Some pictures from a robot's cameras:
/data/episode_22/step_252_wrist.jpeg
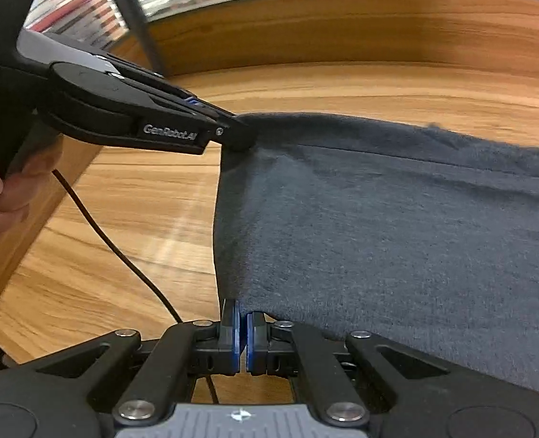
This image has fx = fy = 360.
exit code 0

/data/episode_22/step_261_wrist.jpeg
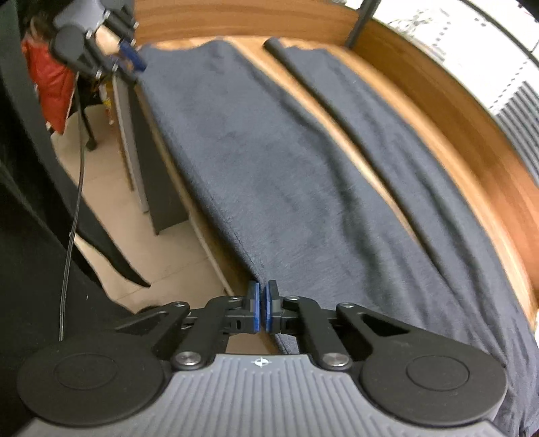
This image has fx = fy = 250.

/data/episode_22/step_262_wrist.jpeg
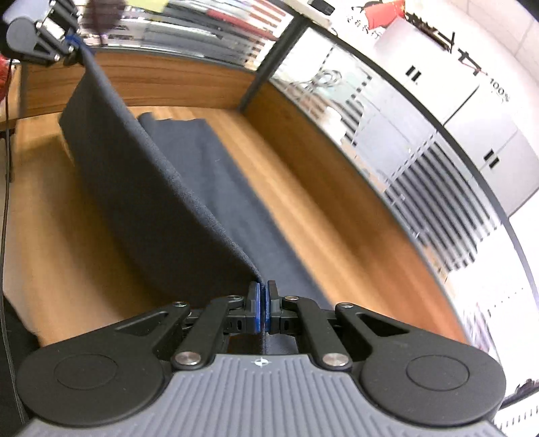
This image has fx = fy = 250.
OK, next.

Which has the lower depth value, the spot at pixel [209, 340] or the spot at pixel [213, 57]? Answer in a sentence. Of the spot at pixel [209, 340] and the spot at pixel [213, 57], the shallower in depth is the spot at pixel [209, 340].
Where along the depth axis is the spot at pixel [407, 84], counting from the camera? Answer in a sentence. The spot at pixel [407, 84] lies at roughly 420 millimetres from the camera.
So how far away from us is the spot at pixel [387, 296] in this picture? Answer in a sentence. Along the camera's viewing axis, the spot at pixel [387, 296] is 522 millimetres out.
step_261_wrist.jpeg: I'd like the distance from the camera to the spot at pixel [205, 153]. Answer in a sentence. The range from the camera to the spot at pixel [205, 153] is 236 millimetres.
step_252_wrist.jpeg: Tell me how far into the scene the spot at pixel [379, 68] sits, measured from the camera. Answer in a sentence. The depth at the spot at pixel [379, 68] is 518 millimetres.
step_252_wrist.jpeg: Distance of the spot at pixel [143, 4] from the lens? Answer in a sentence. The z-distance from the camera to the spot at pixel [143, 4] is 576 millimetres.
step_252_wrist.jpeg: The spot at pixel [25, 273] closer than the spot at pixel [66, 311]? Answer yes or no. no
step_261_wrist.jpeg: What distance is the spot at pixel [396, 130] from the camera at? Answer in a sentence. The distance between the lens and the spot at pixel [396, 130] is 370 millimetres.
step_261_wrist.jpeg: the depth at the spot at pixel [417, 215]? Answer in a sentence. Along the camera's viewing axis, the spot at pixel [417, 215] is 275 millimetres out.
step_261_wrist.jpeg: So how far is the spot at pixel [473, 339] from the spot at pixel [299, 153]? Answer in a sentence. The spot at pixel [473, 339] and the spot at pixel [299, 153] sit about 309 millimetres from each other.
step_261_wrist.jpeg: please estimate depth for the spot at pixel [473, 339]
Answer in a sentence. The camera is separated from the spot at pixel [473, 339] by 207 millimetres.
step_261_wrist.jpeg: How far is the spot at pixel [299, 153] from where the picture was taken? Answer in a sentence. From the lens, the spot at pixel [299, 153] is about 269 millimetres away.
